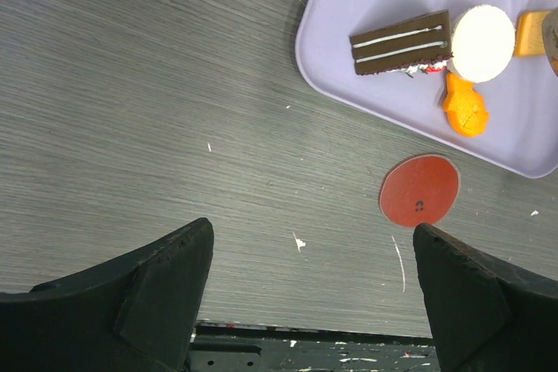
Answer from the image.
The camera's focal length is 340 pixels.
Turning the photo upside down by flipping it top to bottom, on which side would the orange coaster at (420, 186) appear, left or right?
right

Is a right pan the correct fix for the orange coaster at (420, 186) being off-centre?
yes

